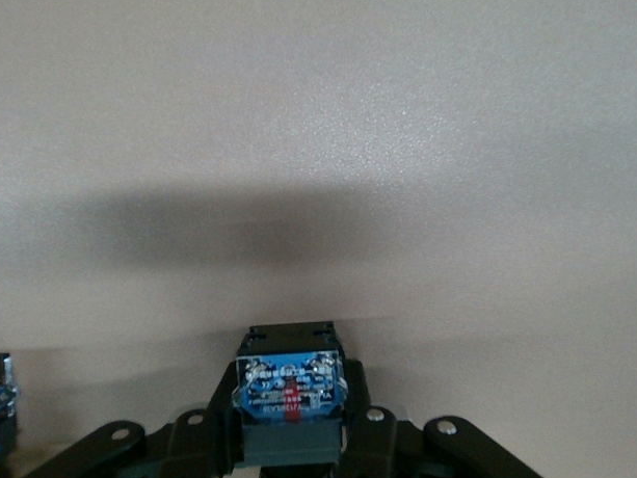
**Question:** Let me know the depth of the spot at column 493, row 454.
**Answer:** 9.7 cm

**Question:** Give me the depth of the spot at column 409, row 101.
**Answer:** 14.3 cm

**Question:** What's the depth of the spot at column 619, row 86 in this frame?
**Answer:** 14.4 cm

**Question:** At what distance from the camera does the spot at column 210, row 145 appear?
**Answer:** 14.4 cm

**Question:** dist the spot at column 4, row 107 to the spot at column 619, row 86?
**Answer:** 22.1 cm

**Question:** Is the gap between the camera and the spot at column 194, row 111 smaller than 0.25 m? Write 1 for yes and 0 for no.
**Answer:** 1

